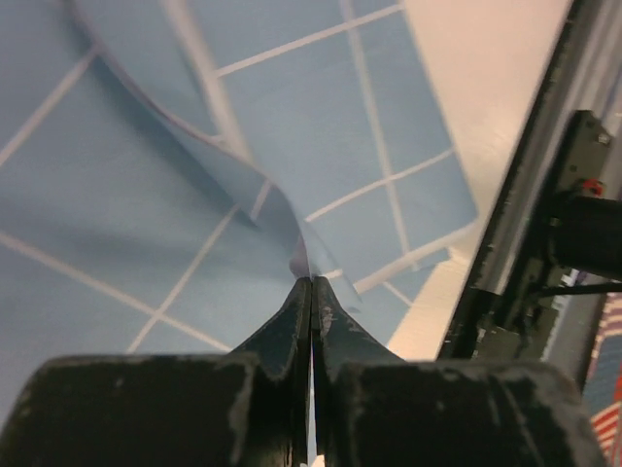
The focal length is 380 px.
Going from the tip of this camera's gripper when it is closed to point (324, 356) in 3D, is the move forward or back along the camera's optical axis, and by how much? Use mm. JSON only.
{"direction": "back", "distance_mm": 76}

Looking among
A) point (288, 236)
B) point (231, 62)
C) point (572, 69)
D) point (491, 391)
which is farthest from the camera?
point (572, 69)

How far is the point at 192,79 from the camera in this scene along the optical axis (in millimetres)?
161

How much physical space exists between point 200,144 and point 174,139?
0.011 metres

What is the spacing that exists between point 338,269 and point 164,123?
120mm

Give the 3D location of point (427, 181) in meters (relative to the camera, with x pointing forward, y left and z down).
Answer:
(0.244, -0.071, -0.033)

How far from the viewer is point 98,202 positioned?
0.152m

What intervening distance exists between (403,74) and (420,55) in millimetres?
17

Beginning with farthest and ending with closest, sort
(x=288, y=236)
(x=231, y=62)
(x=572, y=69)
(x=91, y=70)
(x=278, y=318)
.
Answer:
(x=572, y=69) → (x=288, y=236) → (x=231, y=62) → (x=91, y=70) → (x=278, y=318)

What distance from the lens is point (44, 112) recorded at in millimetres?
138

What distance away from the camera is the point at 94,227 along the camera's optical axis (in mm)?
154

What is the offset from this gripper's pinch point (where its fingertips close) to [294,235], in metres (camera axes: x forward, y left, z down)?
(0.053, 0.009, -0.017)

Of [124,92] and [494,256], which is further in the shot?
[494,256]

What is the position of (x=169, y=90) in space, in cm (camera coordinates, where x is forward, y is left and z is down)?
(15.7, 6.1, -5.9)

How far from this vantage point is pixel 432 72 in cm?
23.0

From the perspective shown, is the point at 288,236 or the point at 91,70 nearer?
the point at 91,70

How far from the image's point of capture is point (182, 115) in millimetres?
162

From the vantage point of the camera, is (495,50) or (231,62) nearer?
(231,62)

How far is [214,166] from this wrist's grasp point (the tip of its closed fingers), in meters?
0.071

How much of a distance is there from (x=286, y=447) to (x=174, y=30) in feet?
0.521

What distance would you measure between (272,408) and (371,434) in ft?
0.063

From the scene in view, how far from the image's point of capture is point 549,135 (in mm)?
321

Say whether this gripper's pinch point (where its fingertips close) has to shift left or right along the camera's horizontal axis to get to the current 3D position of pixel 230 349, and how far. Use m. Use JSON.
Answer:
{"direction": "left", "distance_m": 0.042}

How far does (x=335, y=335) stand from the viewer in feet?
0.286

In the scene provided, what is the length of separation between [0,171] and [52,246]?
3.2cm

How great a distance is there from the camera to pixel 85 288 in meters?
0.156

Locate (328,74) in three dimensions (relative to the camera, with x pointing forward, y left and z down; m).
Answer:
(0.193, -0.006, -0.081)
